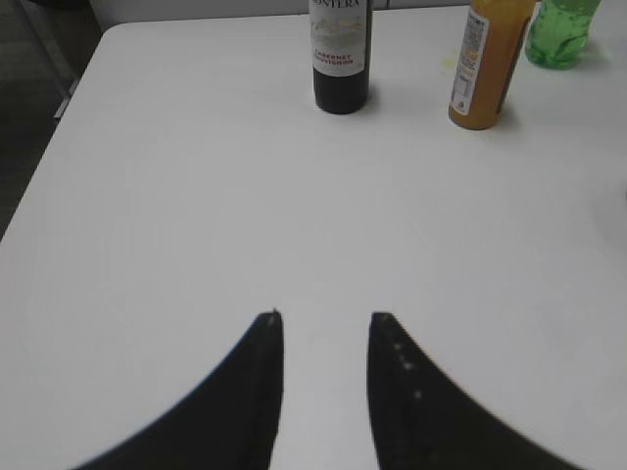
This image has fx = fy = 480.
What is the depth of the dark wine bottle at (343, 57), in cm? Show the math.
Actual size ≈ 5.7 cm
Opposite edges: (312, 57), (369, 57)
Size in pixels = 369 − 312 = 57 px
Distance from the camera = focal length × actual size / size in pixels = 480 × 5.7 / 57 = 48.0 cm
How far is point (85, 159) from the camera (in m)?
0.513
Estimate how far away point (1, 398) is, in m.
0.350
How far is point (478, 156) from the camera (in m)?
0.470
